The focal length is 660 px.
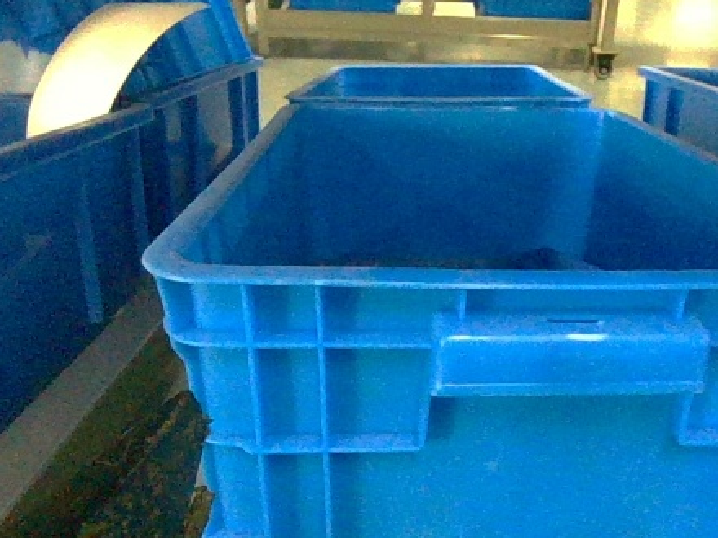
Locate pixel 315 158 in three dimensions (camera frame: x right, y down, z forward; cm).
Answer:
(-4.0, -10.4, 63.4)

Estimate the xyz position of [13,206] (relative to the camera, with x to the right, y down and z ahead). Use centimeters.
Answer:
(-21.0, -3.8, 42.9)

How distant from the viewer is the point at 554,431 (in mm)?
264

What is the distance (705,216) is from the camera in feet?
1.338

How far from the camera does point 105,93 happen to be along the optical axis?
0.566 m

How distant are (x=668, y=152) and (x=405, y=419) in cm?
33.0

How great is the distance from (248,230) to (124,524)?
0.309m

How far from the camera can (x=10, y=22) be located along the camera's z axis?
0.656 m

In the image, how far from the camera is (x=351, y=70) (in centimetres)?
102.5

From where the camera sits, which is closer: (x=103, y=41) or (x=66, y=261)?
(x=66, y=261)

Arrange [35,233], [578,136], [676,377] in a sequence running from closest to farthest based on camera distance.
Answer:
[676,377] < [35,233] < [578,136]

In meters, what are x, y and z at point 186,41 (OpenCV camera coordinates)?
(-0.192, -0.258, 0.772)

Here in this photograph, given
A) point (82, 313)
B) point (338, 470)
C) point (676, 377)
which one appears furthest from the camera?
point (82, 313)

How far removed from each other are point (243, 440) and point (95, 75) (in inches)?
16.55

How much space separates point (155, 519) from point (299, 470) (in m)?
0.194

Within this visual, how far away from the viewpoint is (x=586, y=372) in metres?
0.234

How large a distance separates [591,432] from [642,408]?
0.90 inches

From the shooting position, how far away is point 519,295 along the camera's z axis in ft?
0.770

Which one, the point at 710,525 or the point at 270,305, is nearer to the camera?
the point at 270,305

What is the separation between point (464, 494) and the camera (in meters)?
0.282

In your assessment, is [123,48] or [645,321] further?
[123,48]

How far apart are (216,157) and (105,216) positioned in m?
0.329

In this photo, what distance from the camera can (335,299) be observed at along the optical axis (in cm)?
24.2
